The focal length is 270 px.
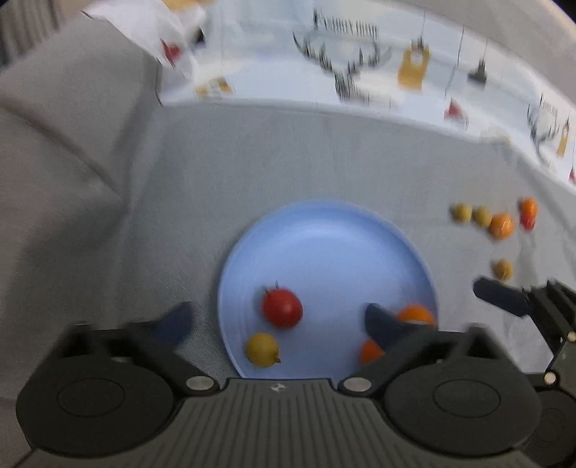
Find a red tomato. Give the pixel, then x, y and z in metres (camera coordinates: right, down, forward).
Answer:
(282, 308), at (0.000, 0.051, 0.198)

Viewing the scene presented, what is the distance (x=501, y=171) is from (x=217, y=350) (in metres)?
0.53

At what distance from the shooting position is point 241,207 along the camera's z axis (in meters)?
0.27

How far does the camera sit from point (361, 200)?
294 mm

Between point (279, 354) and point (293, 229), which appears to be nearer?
point (279, 354)

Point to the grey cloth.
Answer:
(72,162)

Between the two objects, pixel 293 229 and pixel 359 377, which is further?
pixel 293 229

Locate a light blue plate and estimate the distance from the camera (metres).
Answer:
(324, 245), 0.248 metres

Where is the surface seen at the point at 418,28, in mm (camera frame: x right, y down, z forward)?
(259, -400, 338)

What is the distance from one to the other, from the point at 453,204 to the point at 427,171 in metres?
0.06

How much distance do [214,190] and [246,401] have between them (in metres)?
0.25

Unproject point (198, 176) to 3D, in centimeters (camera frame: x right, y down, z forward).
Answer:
(-9.2, -7.1, 28.3)

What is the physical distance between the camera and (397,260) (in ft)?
0.80

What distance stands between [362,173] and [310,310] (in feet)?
0.61

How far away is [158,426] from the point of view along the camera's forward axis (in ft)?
0.14

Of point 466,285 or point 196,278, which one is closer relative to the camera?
point 196,278

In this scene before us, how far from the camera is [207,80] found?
38.2 centimetres

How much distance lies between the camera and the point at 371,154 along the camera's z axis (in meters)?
0.33

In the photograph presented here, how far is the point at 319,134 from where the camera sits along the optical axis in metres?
0.34

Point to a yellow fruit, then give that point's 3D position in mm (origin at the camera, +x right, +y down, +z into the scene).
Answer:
(262, 349), at (-14, 80, 185)

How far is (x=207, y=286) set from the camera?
0.731 ft
